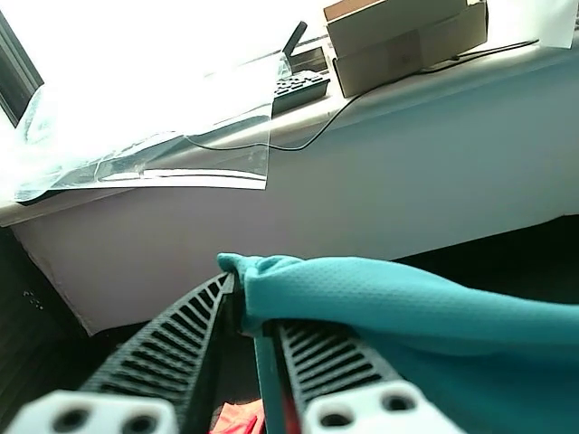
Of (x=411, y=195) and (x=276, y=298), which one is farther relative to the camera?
(x=411, y=195)

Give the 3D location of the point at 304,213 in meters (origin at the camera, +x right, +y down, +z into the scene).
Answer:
(0.034, 0.003, 0.558)

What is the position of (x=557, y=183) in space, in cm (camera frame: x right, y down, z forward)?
(35.9, -3.5, 53.2)

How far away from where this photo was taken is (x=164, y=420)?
2.76 inches

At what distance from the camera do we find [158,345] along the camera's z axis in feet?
0.297

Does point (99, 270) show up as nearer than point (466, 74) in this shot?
No

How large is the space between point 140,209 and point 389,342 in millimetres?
520

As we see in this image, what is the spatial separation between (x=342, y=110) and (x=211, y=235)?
0.838 feet

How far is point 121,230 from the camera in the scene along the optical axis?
0.593 metres

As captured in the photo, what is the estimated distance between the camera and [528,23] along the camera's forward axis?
1.466 ft

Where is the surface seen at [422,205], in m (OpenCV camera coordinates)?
(0.189, -0.008, 0.548)

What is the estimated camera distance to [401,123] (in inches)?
19.25

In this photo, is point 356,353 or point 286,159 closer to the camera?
point 356,353

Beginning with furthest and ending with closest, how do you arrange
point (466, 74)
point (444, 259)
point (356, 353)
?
point (444, 259) > point (466, 74) > point (356, 353)

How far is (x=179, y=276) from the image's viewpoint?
63.6cm

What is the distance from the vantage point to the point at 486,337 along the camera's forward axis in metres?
0.097

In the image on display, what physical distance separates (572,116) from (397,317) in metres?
0.514

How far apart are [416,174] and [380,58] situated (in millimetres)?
152

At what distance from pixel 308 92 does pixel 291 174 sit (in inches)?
4.14

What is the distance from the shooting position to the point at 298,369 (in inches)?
3.41

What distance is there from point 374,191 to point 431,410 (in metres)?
0.480

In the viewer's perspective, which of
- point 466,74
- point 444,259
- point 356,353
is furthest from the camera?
point 444,259

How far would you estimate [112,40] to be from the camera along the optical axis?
62.7 centimetres
